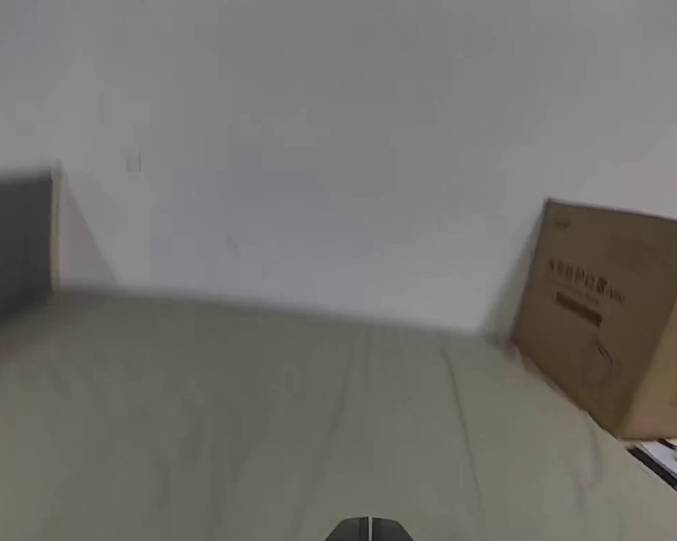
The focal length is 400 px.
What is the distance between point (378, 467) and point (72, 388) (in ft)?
1.662

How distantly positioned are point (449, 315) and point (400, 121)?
0.613m

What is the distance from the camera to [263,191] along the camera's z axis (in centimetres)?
110.9

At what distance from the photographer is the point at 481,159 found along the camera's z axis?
1131 mm

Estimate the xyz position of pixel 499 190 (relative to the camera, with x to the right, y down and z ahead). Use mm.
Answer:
(485, -261, 1154)

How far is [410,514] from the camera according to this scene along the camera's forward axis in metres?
0.402

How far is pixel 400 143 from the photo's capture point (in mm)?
1108

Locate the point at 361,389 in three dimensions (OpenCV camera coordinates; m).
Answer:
(0.042, 0.220, 0.712)

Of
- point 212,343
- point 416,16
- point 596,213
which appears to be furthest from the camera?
point 416,16

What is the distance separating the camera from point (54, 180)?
39.84 inches

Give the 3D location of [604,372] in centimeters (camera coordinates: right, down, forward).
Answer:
(61.7, 21.4, 76.2)

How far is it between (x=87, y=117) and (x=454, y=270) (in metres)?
1.221

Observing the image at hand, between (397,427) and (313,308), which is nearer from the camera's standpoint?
(397,427)

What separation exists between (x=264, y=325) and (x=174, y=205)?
17.79 inches

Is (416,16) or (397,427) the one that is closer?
(397,427)

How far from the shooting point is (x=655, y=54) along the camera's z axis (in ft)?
3.464

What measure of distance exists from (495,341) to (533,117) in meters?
0.732

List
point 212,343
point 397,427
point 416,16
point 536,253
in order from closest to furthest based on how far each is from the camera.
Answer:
point 397,427
point 212,343
point 416,16
point 536,253

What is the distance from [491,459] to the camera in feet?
1.759

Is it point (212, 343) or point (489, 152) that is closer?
point (212, 343)

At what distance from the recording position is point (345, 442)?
1.764 feet

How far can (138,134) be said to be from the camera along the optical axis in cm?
104.3

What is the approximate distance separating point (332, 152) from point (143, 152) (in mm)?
543
